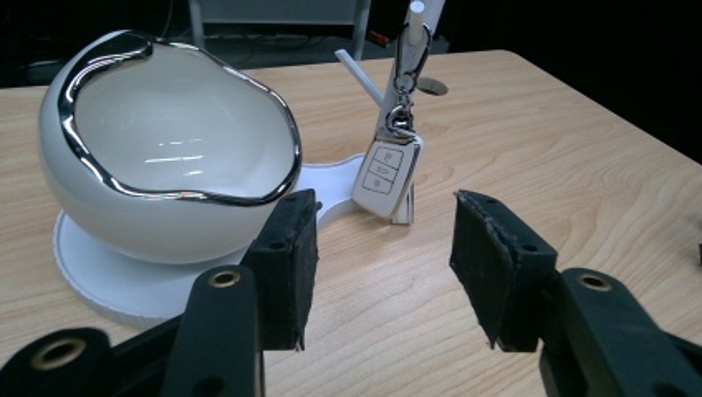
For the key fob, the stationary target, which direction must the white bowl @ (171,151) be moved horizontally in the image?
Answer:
right
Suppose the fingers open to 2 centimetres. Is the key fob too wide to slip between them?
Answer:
yep
